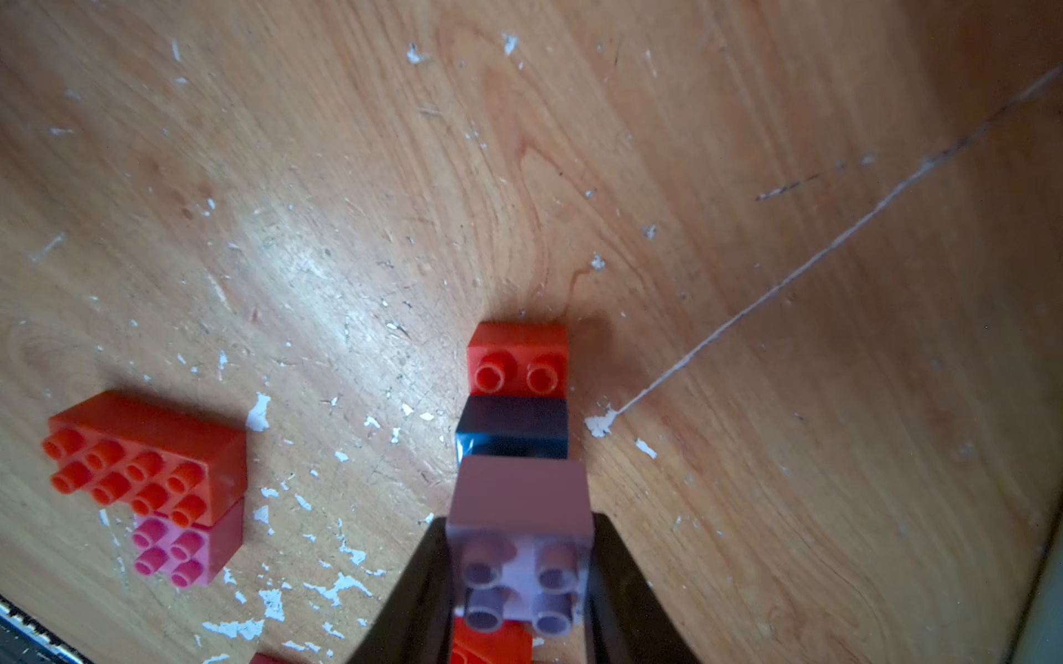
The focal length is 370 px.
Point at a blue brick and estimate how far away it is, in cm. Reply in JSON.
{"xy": [504, 425], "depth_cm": 10.7}
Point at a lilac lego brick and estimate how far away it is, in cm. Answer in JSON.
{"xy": [518, 519], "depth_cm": 8.1}
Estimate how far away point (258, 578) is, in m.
0.192
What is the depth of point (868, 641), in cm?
16.7
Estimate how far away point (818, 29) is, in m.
0.098
